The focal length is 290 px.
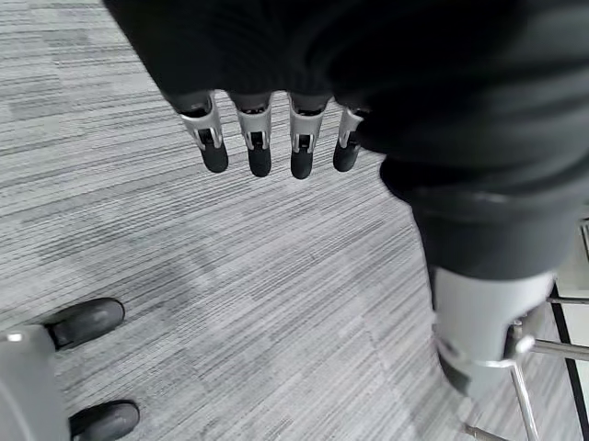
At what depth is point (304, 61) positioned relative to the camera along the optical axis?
2.32 inches

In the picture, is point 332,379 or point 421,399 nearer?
point 332,379

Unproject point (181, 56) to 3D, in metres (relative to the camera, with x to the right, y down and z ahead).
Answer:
(-0.026, -0.040, 0.064)

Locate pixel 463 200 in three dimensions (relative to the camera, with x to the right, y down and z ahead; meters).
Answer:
(0.025, -0.006, 0.045)

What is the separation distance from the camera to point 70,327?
489 mm

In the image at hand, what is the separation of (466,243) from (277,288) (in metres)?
0.700

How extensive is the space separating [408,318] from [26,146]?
3.548 ft

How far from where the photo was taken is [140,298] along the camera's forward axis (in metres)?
0.574

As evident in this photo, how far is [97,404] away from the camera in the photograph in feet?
1.716

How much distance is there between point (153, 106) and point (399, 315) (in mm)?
923

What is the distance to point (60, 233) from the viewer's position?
52.1 centimetres

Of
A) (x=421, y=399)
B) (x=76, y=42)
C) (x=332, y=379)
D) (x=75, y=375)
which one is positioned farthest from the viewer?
(x=421, y=399)

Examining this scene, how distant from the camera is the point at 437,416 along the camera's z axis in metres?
1.020

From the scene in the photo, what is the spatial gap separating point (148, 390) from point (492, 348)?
657 mm

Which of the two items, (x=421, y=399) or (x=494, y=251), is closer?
(x=494, y=251)

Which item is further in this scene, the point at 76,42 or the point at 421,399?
the point at 421,399

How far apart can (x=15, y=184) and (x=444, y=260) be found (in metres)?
0.692

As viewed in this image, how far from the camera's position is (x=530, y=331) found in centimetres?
7.1

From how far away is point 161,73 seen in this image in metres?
0.071

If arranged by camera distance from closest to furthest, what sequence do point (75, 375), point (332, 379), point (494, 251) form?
point (494, 251)
point (75, 375)
point (332, 379)

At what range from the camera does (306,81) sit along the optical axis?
0.068 metres

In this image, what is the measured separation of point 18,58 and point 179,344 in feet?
2.026

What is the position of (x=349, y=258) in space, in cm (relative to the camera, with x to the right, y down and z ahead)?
(14.9, 6.6, 88.0)
